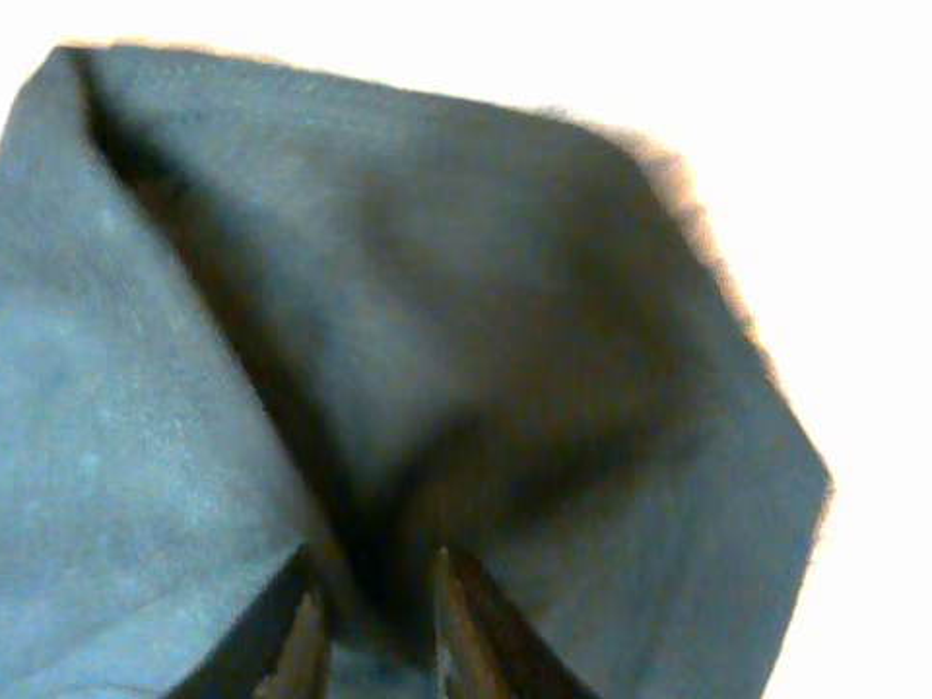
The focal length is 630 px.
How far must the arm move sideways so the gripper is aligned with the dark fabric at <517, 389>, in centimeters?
Roughly 2.8 cm right.
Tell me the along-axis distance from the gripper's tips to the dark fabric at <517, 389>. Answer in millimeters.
That'd be 44 mm.
